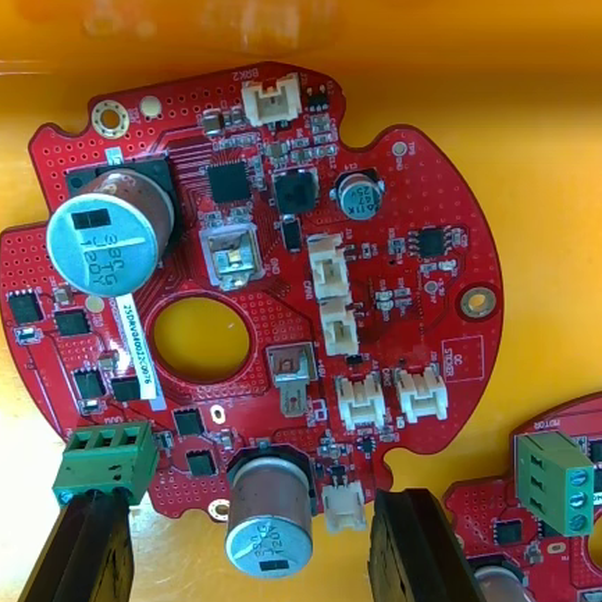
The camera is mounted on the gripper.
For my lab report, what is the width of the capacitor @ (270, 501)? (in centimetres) 1.6 cm
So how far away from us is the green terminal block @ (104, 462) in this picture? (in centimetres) 10.3 cm
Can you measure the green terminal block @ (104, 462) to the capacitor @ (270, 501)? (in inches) 1.3 in
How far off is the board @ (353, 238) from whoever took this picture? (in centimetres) 10.3 cm
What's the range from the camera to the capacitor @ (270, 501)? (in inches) 4.0 in
